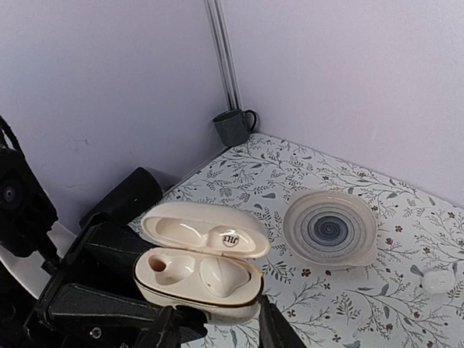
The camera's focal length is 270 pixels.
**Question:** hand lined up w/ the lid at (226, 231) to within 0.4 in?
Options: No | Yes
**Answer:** No

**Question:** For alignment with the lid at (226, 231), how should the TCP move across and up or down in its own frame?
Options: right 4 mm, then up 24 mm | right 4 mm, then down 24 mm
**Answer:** right 4 mm, then up 24 mm

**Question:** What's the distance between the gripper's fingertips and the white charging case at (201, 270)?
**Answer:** 20 mm

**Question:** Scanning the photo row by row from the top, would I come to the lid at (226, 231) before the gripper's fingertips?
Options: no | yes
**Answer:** yes

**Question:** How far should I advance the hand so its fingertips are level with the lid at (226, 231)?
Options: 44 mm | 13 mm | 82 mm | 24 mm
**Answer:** 24 mm

